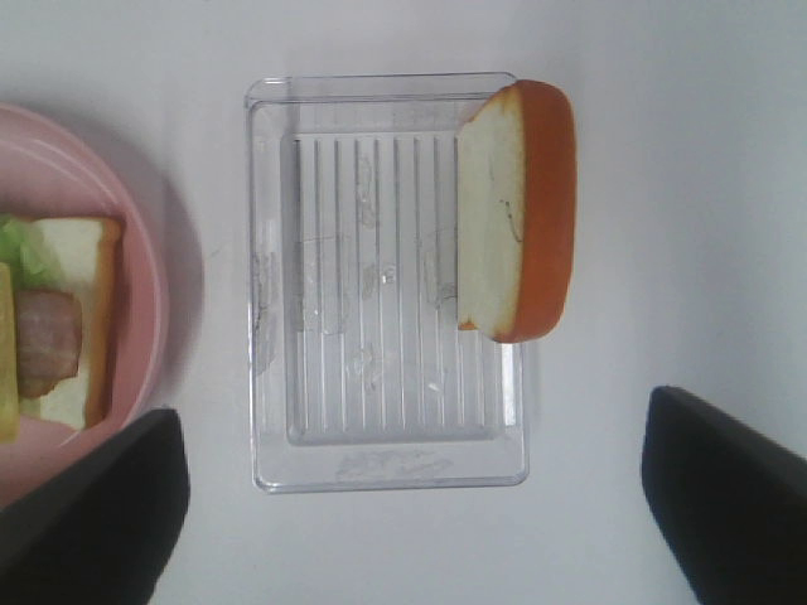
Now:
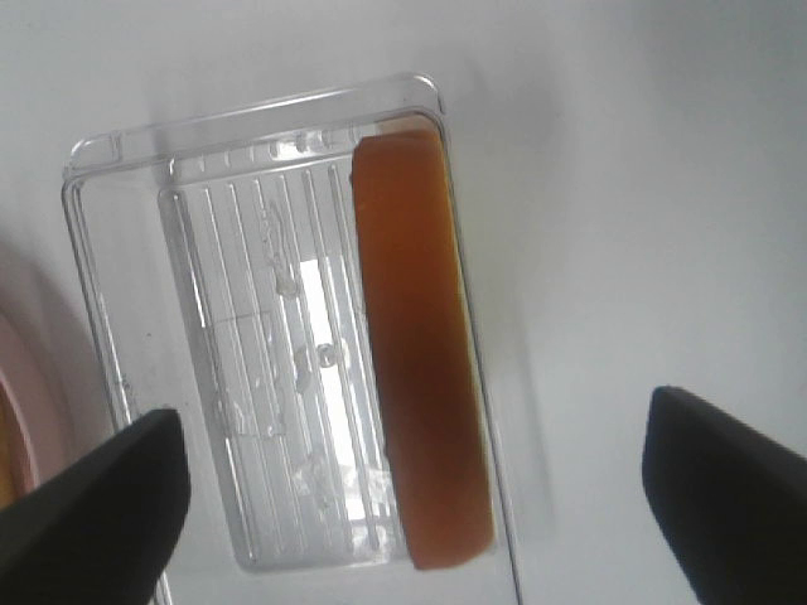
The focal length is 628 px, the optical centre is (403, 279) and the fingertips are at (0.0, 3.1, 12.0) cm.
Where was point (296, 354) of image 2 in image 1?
[366, 271]
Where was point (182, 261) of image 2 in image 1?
[289, 191]
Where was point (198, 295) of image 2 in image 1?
[296, 218]
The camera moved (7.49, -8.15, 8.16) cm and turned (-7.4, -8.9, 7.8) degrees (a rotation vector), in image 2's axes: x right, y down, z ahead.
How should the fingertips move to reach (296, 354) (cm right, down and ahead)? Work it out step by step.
Same point in image 1: (366, 271)
Lens distortion: small
Without the rotation = (366, 271) rotated by (7.4, 8.9, -7.8) degrees = (457, 188)
Shift in y = 188 - 354 = -166 px
Pixels from centre = 188 - 279 = -91 px
Depth = (focal length × move down - pixels from centre × move ahead) / shift = (628 × (-8.15) - (-91) × 8.16) / (-166) = (-5118.2 - (-742.56)) / (-166) = -4375.64 / (-166) = 26.4 cm
Right of the camera = (x - centre x) × depth / focal length = (296 - 403) × 26.4 / 628 = -4.5 cm
Down from the camera = (y - centre y) × depth / focal length = (354 - 279) × 26.4 / 628 = 3.2 cm
From the fingertips = (right, down, depth) - fingertips = (-4.5, 3.2, 26.4) - (0.0, 3.1, 12.0) = (-4.5, 0.1, 14.4) cm
Would the fingertips close on that exact spot? no
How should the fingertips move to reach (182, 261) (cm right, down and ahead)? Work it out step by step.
Same point in image 1: (289, 191)
Lens distortion: small
Without the rotation = (289, 191) rotated by (7.4, 8.9, -7.8) degrees = (370, 119)
Shift in x = 370 - 182 = 188 px
Pixels from centre = 370 - 403 = -33 px
Depth = (focal length × move right - pixels from centre × move ahead) / shift = (628 × 7.49 - (-33) × 8.16) / 188 = (4703.72 - (-269.28)) / 188 = 4973 / 188 = 26.5 cm
Right of the camera = (x - centre x) × depth / focal length = (182 - 403) × 26.5 / 628 = -9.3 cm
Down from the camera = (y - centre y) × depth / focal length = (261 - 279) × 26.5 / 628 = -0.8 cm
From the fingertips = (right, down, depth) - fingertips = (-9.3, -0.8, 26.5) - (0.0, 3.1, 12.0) = (-9.3, -3.9, 14.5) cm
Would the fingertips close on that exact spot? no
